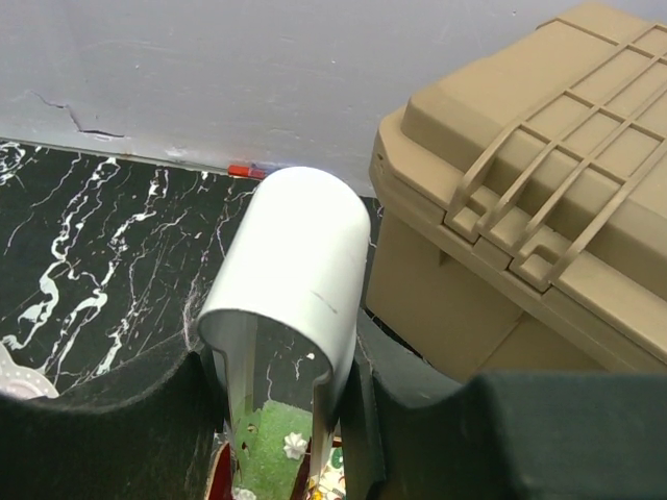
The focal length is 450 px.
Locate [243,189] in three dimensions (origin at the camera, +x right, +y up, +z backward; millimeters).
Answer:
(-97, 65, -480)

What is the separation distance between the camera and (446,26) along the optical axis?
385 millimetres

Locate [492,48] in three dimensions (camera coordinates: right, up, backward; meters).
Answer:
(0.135, 0.172, -0.393)

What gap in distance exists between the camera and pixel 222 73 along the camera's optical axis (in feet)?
1.436

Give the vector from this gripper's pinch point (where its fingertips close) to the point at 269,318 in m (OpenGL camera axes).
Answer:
(0.003, 0.005, 0.052)

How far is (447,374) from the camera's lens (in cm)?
35.8

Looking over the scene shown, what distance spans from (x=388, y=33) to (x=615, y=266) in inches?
11.10

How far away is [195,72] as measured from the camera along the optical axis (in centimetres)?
43.9

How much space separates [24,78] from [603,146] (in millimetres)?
531

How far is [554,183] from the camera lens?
0.207 m

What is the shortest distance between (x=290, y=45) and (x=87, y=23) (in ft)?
0.641

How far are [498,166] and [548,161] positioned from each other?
2.1cm

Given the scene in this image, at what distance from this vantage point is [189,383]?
86 millimetres

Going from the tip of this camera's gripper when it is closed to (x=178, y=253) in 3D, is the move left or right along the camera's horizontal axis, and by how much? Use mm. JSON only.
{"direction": "left", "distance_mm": 129}

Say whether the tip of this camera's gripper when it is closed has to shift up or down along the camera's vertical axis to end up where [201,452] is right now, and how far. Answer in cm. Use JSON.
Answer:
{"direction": "down", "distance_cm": 2.4}

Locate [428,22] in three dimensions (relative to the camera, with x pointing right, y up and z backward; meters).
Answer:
(0.079, 0.191, -0.384)

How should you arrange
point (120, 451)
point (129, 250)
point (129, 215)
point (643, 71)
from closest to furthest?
point (120, 451) → point (643, 71) → point (129, 250) → point (129, 215)

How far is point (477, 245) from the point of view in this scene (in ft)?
0.751

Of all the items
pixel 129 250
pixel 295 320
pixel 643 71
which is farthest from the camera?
pixel 129 250

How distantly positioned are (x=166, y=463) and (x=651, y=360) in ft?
0.663

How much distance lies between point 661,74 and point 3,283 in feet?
1.644

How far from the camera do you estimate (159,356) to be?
0.091 meters

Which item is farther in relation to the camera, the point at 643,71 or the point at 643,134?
the point at 643,71

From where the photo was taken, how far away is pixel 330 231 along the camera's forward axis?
11.8 cm

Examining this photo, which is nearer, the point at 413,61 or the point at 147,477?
the point at 147,477

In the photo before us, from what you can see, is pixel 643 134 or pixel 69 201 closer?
pixel 643 134

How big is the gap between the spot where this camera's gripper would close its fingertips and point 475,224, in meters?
0.118
